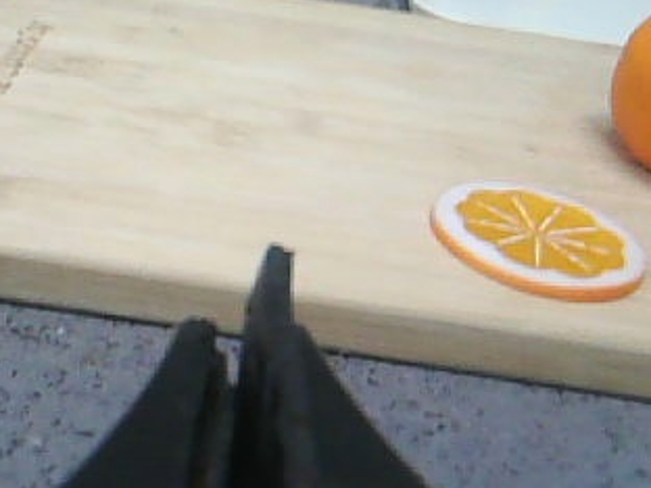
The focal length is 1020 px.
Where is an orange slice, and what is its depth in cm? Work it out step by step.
Position in the image: (535, 240)
Edge pixels: (432, 209), (644, 273)
Size in pixels = sqrt((644 - 432)^2 + (273 - 209)^2) = 221 px
Actual size: about 5.8 cm
Distance from the camera = focal length * actual size / size in pixels = 1020 * 5.8 / 221 = 26.8 cm
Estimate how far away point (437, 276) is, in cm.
26.4
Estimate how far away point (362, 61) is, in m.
0.399
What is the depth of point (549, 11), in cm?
54.9
